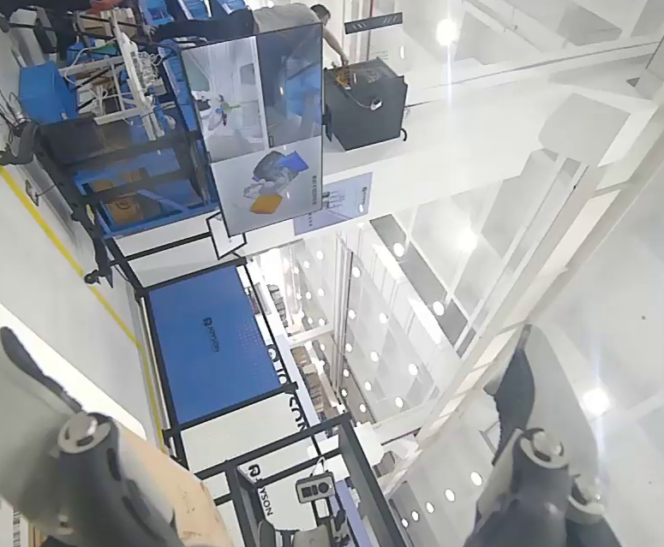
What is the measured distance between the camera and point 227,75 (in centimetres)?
236.0

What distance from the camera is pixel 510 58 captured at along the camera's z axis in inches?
166.86

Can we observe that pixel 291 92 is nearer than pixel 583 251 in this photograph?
Yes

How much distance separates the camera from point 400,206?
451.2cm

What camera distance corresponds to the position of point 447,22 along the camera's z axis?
14.729ft

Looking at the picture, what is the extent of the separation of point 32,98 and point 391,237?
4.635m

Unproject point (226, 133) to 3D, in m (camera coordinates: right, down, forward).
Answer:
(-0.649, -0.861, 2.585)

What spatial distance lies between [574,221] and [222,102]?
379.5cm

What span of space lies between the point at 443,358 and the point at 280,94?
4.624 m

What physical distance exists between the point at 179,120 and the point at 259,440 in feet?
8.224

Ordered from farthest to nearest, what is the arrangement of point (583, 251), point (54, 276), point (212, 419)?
point (583, 251), point (212, 419), point (54, 276)

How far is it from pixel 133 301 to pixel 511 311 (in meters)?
4.273

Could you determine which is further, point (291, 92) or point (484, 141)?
point (484, 141)

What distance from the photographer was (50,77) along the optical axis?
253.8 centimetres

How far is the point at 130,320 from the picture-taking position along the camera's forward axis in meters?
3.461

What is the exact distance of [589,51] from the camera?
12.309 ft

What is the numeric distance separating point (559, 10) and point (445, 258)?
9.658ft

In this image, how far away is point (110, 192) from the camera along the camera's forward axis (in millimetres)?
2775

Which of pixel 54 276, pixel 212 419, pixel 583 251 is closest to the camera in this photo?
pixel 54 276

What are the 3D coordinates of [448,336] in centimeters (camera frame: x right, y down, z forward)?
(172.3, 93.8, 604.0)

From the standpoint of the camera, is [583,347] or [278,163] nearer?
[278,163]

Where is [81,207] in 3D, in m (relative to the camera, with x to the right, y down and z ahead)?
(-1.674, -0.444, 2.719)

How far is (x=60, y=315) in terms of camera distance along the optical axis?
7.057 feet
